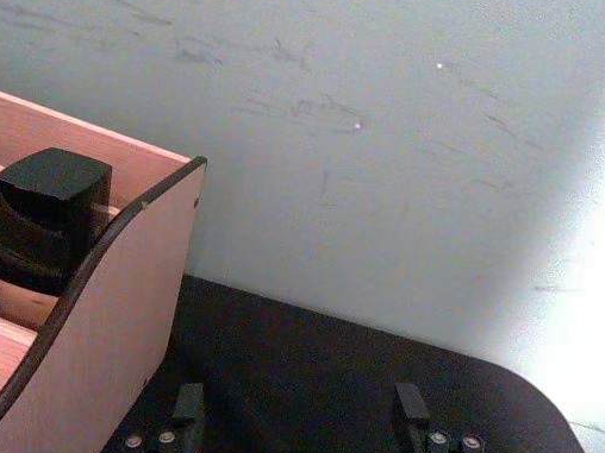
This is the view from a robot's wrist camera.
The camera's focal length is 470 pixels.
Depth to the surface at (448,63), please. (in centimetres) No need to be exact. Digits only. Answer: 31
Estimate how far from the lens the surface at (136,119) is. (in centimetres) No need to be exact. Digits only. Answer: 33
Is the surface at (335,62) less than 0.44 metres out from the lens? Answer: Yes.
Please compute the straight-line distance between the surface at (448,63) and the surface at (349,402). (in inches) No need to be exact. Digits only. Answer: 9
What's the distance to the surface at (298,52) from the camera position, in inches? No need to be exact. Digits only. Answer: 12
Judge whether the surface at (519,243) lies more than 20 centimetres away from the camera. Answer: Yes.
